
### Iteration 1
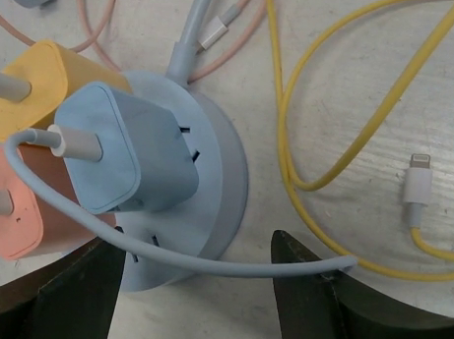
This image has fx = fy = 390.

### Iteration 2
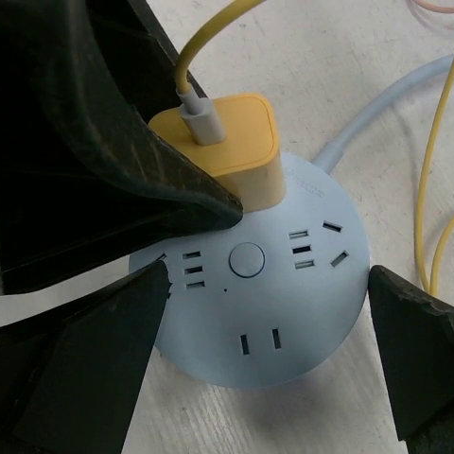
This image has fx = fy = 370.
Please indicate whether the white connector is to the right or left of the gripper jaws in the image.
left
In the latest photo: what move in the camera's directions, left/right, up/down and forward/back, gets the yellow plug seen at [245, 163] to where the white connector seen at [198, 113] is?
12 mm left, then 12 mm up, then 13 mm back
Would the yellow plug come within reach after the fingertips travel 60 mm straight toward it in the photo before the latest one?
no
